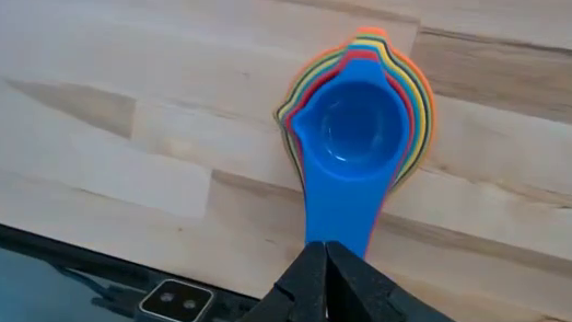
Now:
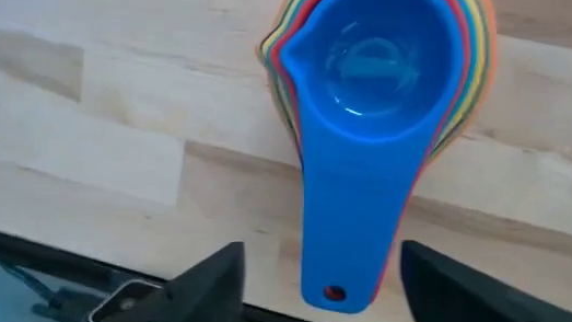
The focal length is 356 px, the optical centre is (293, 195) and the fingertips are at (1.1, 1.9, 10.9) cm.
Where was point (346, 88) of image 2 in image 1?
[335, 143]
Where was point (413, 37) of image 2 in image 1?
[380, 112]
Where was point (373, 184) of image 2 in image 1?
[352, 208]
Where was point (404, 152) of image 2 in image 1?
[372, 187]
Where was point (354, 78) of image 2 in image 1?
[341, 137]
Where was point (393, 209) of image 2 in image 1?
[366, 226]
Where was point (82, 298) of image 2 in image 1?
[129, 293]
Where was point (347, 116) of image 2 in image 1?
[336, 163]
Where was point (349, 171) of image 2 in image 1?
[337, 199]
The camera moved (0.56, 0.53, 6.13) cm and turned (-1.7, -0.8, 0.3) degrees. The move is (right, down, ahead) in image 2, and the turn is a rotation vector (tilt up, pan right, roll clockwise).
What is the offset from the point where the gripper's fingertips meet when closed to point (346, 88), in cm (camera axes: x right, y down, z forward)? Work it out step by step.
Same point in image 1: (335, 143)
Lens distortion: small
Without the rotation = (335, 143) rotated by (1.7, 0.8, -0.3) degrees = (340, 132)
Parallax in y = 132 - 88 = 44 px
Pixels from centre = 132 - 195 = -63 px
Depth = (focal length · move down - pixels from centre · move ahead) / parallax = (356 · 0.53 - (-63) · 6.13) / 44 = (188.68 - (-386.19)) / 44 = 574.87 / 44 = 13.1 cm
Right of the camera = (x - centre x) · depth / focal length = (346 - 293) · 13.1 / 356 = 2.0 cm
Down from the camera = (y - centre y) · depth / focal length = (88 - 195) · 13.1 / 356 = -3.9 cm
From the fingertips = (right, down, depth) - fingertips = (2.0, -3.9, 13.1) - (1.1, 1.9, 10.9) = (0.9, -5.8, 2.2) cm
Between the fingers? no
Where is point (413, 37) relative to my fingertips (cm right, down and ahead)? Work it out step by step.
Same point in image 1: (380, 112)
Lens distortion: small
Without the rotation = (380, 112) rotated by (1.7, 0.8, -0.3) degrees = (385, 100)
Parallax in y = 100 - 37 = 63 px
Pixels from centre = 100 - 195 = -95 px
Depth = (focal length · move down - pixels from centre · move ahead) / parallax = (356 · 0.53 - (-95) · 6.13) / 63 = (188.68 - (-582.35)) / 63 = 771.03 / 63 = 12.2 cm
Right of the camera = (x - centre x) · depth / focal length = (413 - 293) · 12.2 / 356 = 4.1 cm
Down from the camera = (y - centre y) · depth / focal length = (37 - 195) · 12.2 / 356 = -5.4 cm
From the fingertips = (right, down, depth) - fingertips = (4.1, -5.4, 12.2) - (1.1, 1.9, 10.9) = (3.0, -7.3, 1.3) cm
Between the fingers? no
